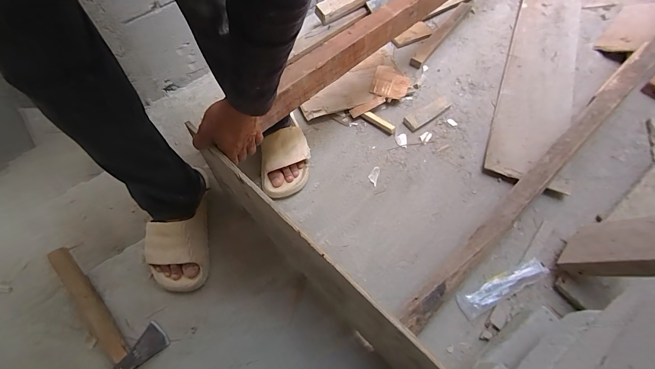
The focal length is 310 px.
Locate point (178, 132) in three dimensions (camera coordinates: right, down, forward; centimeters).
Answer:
(-41.0, -14.3, 84.2)

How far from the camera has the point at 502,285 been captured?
63.4 cm

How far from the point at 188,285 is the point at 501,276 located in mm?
662

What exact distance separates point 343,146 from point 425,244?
1.084 ft

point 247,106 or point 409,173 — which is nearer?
point 247,106

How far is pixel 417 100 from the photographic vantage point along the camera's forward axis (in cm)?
90.7

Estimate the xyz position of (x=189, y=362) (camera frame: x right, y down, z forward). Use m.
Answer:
(-0.268, 0.344, 0.591)

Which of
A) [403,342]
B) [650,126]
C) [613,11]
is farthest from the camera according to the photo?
[613,11]

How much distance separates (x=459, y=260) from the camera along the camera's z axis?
1.977ft

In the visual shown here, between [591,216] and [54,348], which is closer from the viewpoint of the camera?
[54,348]

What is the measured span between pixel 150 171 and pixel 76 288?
325mm

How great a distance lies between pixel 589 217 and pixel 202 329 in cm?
89.2

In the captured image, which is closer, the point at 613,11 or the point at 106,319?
the point at 106,319

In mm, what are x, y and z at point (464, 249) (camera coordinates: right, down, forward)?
(277, 131, 614)

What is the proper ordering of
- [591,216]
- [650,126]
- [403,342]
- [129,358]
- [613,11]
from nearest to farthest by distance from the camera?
[403,342] → [129,358] → [591,216] → [650,126] → [613,11]

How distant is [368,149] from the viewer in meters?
0.825

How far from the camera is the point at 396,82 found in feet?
2.982

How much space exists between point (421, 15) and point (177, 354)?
3.059 ft

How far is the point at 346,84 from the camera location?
2.974 ft

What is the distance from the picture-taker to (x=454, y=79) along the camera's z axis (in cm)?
95.9

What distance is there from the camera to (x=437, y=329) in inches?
24.42

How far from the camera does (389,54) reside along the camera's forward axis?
1.002 meters

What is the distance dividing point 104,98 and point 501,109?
952 millimetres
